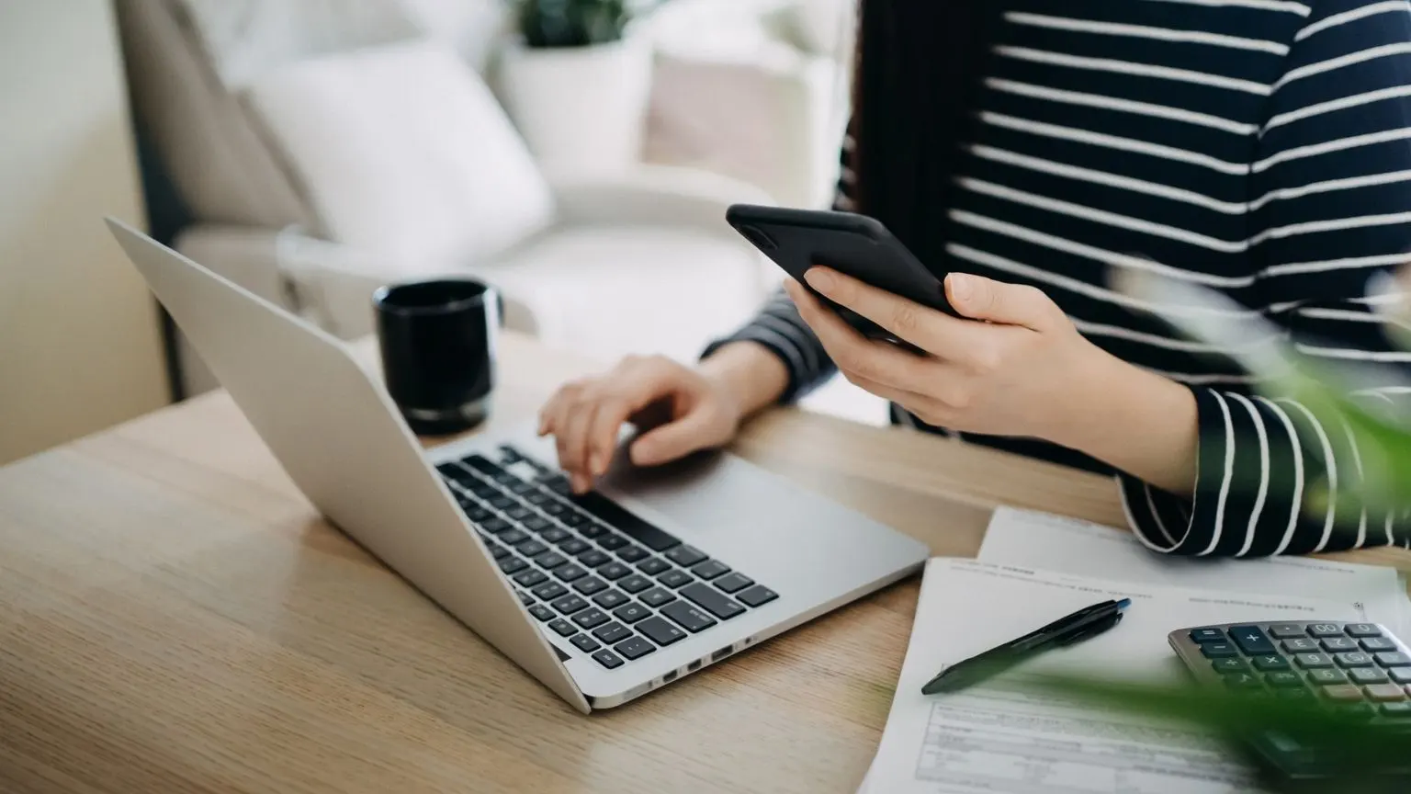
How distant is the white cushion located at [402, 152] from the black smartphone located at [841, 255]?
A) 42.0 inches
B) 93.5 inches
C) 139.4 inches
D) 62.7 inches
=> D)
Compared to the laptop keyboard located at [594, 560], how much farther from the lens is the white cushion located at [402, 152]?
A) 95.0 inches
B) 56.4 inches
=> B)
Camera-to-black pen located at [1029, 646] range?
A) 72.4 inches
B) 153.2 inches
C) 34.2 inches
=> C)
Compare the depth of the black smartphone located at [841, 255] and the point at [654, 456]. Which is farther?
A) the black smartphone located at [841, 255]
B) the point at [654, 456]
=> B)
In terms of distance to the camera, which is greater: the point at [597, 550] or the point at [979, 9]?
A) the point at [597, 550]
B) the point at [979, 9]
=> B)
